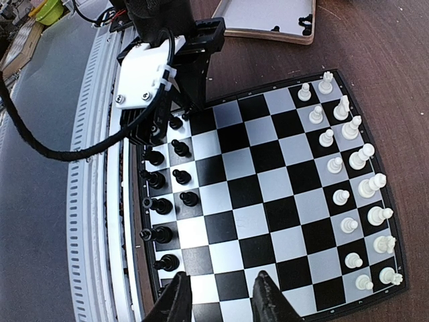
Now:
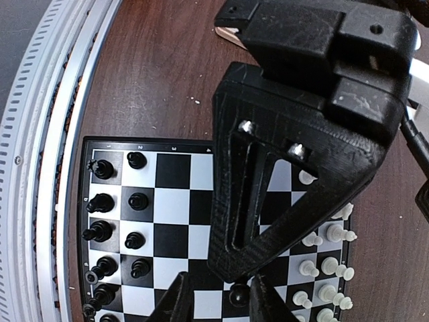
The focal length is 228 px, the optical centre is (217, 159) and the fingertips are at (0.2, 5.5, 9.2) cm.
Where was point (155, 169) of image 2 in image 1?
[189, 125]
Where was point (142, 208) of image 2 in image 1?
[185, 153]
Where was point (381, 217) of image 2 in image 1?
[399, 117]
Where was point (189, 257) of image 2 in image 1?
[227, 179]
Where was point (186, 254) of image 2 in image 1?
[224, 178]
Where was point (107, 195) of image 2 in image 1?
[158, 152]
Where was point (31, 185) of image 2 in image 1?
[100, 175]
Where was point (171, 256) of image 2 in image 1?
[213, 182]
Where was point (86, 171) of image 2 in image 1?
[140, 147]
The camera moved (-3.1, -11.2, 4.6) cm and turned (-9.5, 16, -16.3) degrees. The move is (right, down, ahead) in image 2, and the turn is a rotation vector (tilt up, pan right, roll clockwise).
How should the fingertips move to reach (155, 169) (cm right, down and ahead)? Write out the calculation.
In image 1: (189, 125)
Lens distortion: small
Without the rotation = (189, 125) rotated by (9.5, -16, 16.3) degrees = (136, 64)
Shift in y = 64 - 169 = -105 px
Pixels from centre = 64 - 159 = -95 px
Depth = (focal length · move down - pixels from centre · move ahead) / shift = (228 · (-11.2) - (-95) · 4.6) / (-105) = (-2553.6 - (-437)) / (-105) = -2116.6 / (-105) = 20.2 cm
Right of the camera ≈ -5.7 cm
Down from the camera ≈ 0.9 cm
Offset = (right, down, depth) - fingertips = (-5.7, 0.9, 20.2) - (0.2, 5.5, 9.2) = (-5.9, -4.6, 11.0) cm
Between the fingers? no
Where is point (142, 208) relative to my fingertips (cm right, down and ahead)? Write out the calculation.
In image 1: (185, 153)
Lens distortion: small
Without the rotation = (185, 153) rotated by (9.5, -16, 16.3) degrees = (124, 93)
Shift in y = 93 - 208 = -115 px
Pixels from centre = 93 - 159 = -66 px
Depth = (focal length · move down - pixels from centre · move ahead) / shift = (228 · (-11.2) - (-66) · 4.6) / (-115) = (-2553.6 - (-303.6)) / (-115) = -2250 / (-115) = 19.6 cm
Right of the camera ≈ -6.8 cm
Down from the camera ≈ 4.5 cm
Offset = (right, down, depth) - fingertips = (-6.8, 4.5, 19.6) - (0.2, 5.5, 9.2) = (-7.0, -1.0, 10.4) cm
Between the fingers? no
